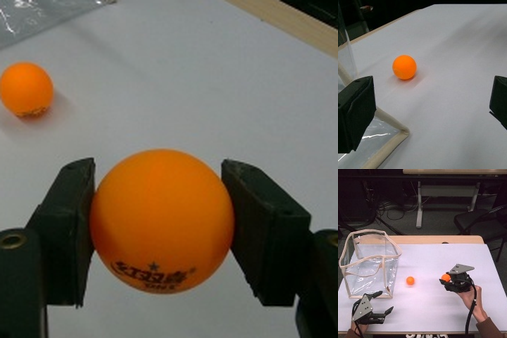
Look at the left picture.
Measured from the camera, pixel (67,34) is 0.313 m away.
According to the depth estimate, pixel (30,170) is 0.222 m from the camera.
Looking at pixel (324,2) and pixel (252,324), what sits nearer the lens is pixel (252,324).
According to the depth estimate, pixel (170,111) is 0.276 m from the camera.
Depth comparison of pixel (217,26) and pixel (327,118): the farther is pixel (217,26).
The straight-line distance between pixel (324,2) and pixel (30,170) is 1.866 m.
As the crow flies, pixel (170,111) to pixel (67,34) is 0.137 m.
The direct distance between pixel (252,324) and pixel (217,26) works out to 0.291 m.
